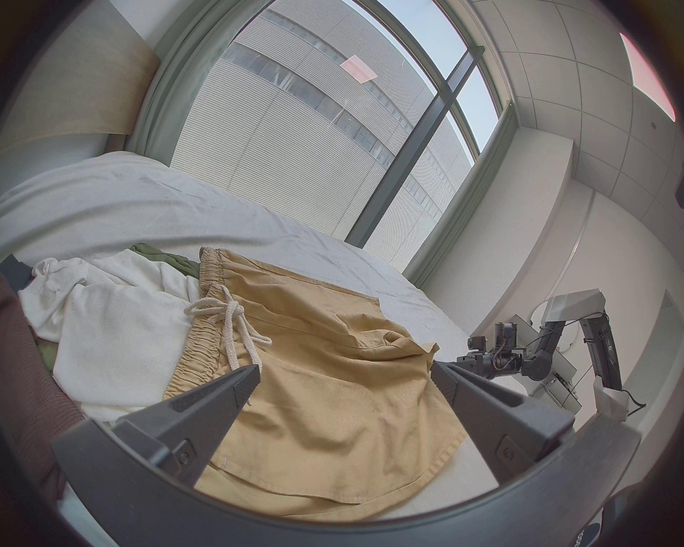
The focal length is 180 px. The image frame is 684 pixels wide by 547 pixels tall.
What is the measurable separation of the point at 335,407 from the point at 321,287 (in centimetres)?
29.4

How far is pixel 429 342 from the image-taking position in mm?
529

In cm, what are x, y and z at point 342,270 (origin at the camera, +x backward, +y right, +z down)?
(-68.5, 0.3, -1.2)

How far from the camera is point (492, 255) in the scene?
1.571m

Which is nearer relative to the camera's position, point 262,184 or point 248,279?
point 248,279

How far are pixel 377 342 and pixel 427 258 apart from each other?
170.6 cm

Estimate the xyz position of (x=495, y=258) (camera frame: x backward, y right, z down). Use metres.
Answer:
(-1.546, 1.574, -0.165)

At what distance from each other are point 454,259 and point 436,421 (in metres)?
2.000

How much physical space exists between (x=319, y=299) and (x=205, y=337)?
27.9 centimetres

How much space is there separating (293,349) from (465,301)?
198.9 centimetres

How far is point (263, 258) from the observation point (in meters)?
0.422

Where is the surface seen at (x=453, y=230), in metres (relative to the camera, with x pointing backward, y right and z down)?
(-1.748, 1.190, -0.462)

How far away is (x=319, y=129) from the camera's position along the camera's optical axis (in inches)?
38.58

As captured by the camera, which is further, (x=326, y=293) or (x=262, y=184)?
(x=262, y=184)

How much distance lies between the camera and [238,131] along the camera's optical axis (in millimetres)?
779

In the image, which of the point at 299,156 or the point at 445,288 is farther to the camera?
the point at 445,288

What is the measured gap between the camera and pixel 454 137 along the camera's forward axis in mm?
1358

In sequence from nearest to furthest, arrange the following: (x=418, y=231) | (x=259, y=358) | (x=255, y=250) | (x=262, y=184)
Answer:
(x=259, y=358) < (x=255, y=250) < (x=262, y=184) < (x=418, y=231)

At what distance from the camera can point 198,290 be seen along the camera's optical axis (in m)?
0.181

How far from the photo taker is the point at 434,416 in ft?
0.833

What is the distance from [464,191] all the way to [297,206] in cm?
161.1

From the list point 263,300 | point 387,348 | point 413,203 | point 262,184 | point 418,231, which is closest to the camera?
point 263,300

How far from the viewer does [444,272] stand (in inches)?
75.09
